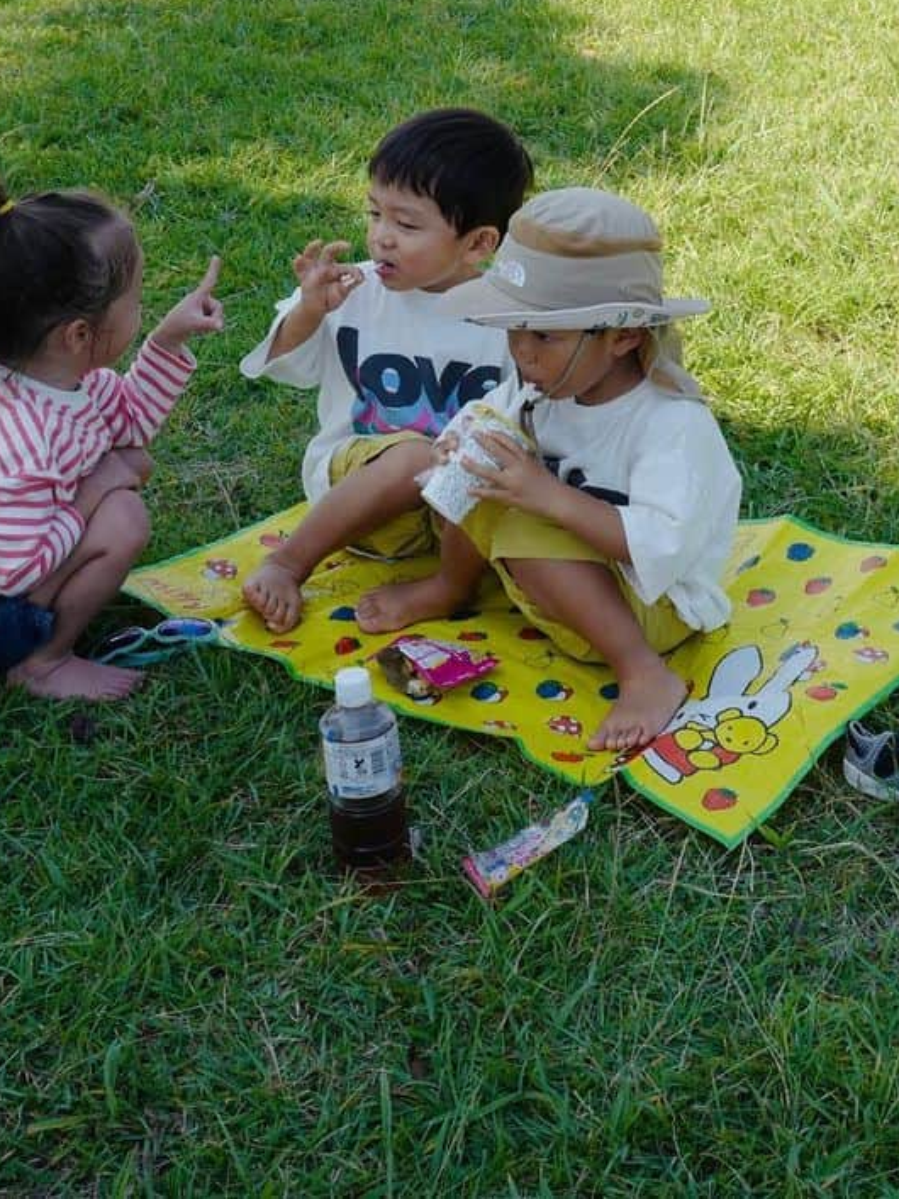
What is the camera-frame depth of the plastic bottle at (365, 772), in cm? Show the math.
Edge pixels: (350, 666), (377, 877)
True size across the view ~ 34.0 cm
Apparent size = sqrt((377 - 350)**2 + (877 - 666)**2) = 213 px
Focal length ~ 1550 px
Depth = focal length * true size / apparent size = 1550 * 34.0 / 213 = 247.4 cm
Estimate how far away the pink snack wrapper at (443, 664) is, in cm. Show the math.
Edge pixels: (375, 655), (487, 676)
True size across the view ~ 22.4 cm
Apparent size = sqrt((487 - 375)**2 + (676 - 655)**2) = 114 px
Depth = focal length * true size / apparent size = 1550 * 22.4 / 114 = 304.6 cm
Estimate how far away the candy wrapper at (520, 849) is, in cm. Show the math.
Edge pixels: (467, 881), (595, 796)
True size across the view ~ 25.8 cm
Apparent size = sqrt((595 - 467)**2 + (881 - 796)**2) = 154 px
Depth = focal length * true size / apparent size = 1550 * 25.8 / 154 = 259.7 cm
